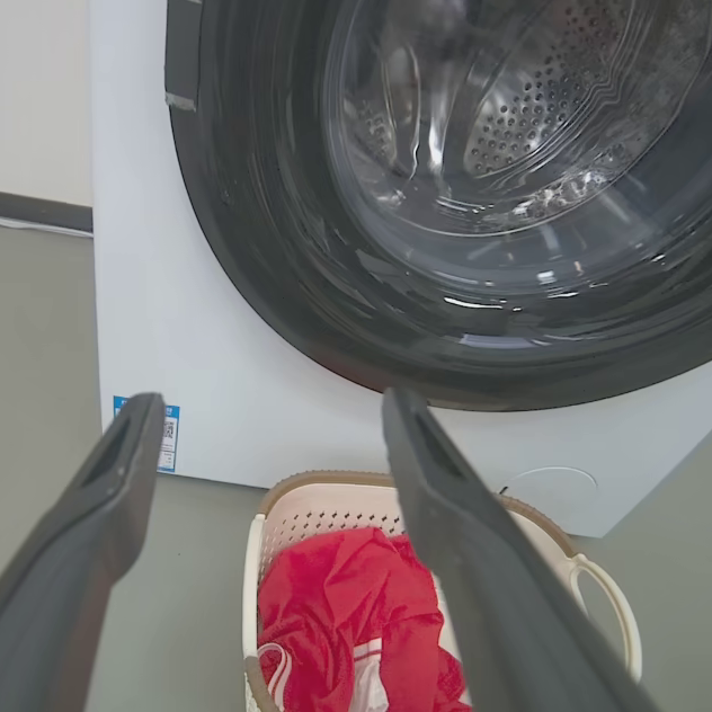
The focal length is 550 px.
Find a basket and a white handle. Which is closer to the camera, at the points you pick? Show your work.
Basket: at (320, 501), depth ~ 52.6 cm
White handle: at (255, 530), depth ~ 46.1 cm
Comparison: 46.1 < 52.6
Closer: white handle
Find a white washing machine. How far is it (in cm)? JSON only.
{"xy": [505, 166], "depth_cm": 44.7}
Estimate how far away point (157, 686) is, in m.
0.48
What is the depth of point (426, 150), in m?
0.44
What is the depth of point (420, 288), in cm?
46.6
